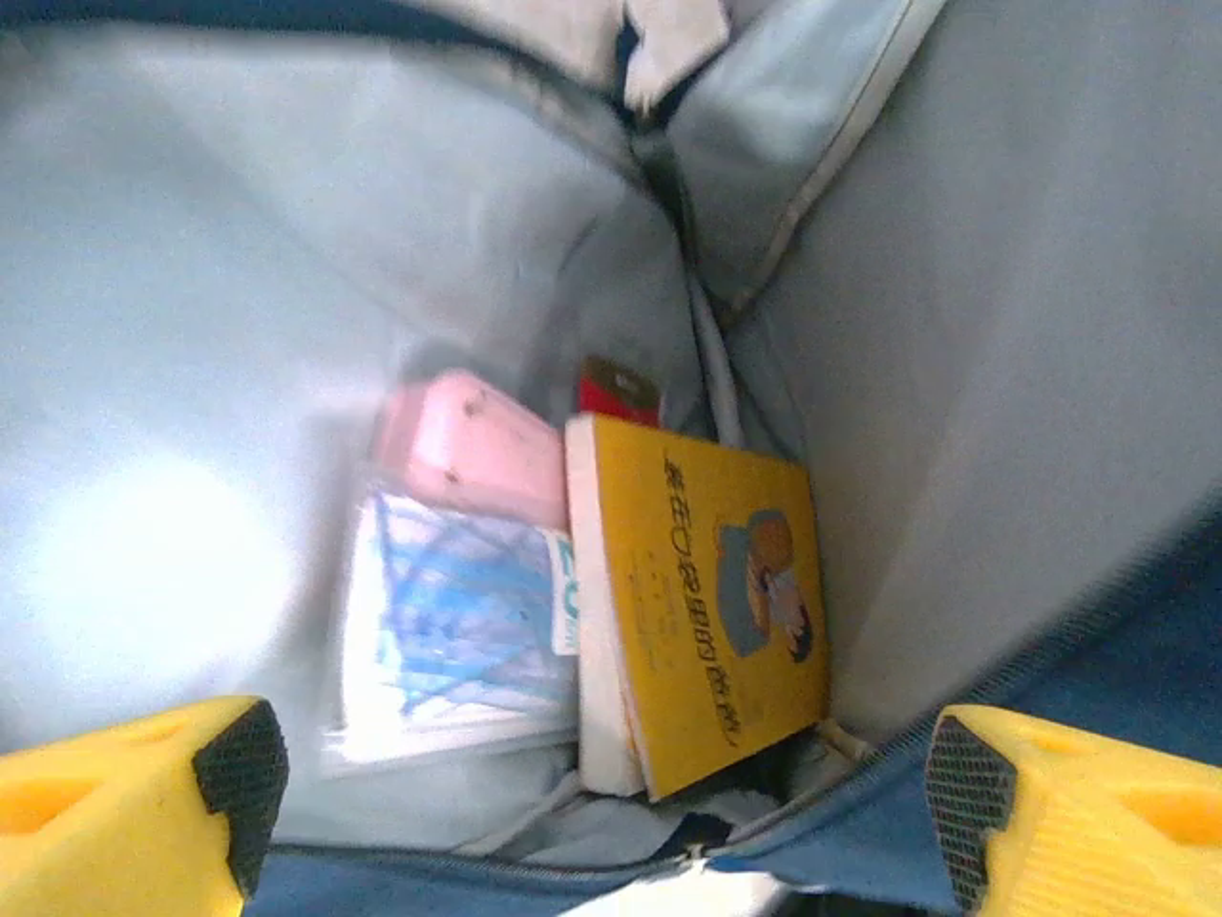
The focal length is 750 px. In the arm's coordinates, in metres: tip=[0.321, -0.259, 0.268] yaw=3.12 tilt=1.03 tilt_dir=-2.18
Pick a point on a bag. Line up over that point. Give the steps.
Bag: pixel (197, 354)
Spot straight below the gripper: (219, 730)
Offset right in the picture ≈ -0.024 m
Offset up in the picture ≈ 0.103 m
Picture right, in the arm's axes = (cos(yaw), sin(yaw)) = (cos(3.12), sin(3.12)) = (-1.000, 0.022)
Picture up, in the arm's axes = (-sin(yaw), cos(yaw)) = (-0.022, -1.000)
Move = offset right × picture right + offset up × picture up = -0.024 × (-1.000, 0.022) + 0.103 × (-0.022, -1.000) = (0.022, -0.104) m
Goal = tip + move = (0.321, -0.259) + (0.022, -0.104) = (0.343, -0.363) m
Length of the move = √(0.022² + (-0.104)²) = 0.106 m
Already lined up (within 0.02 m)? 0.106 ≥ 0.02, so no
